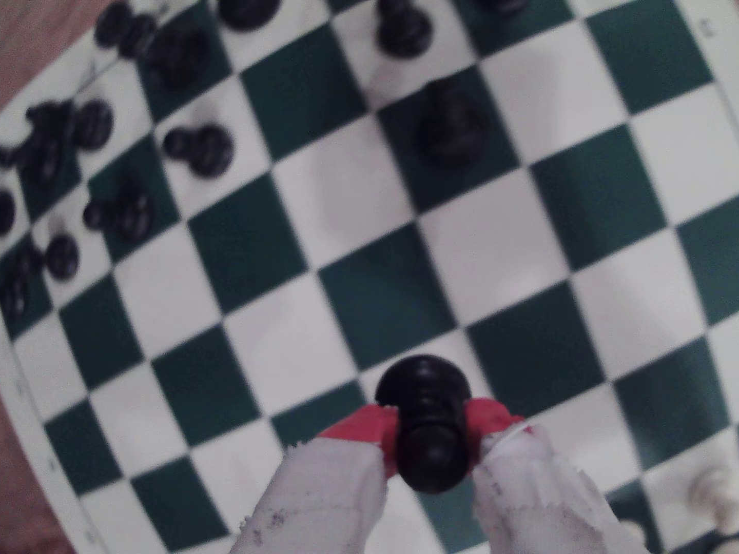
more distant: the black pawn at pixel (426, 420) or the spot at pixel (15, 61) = the spot at pixel (15, 61)
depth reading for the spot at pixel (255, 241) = 21.0 cm
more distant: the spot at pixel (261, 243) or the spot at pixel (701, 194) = the spot at pixel (261, 243)
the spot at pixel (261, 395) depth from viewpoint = 21.5 cm
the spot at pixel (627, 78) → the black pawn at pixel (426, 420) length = 13.6 cm
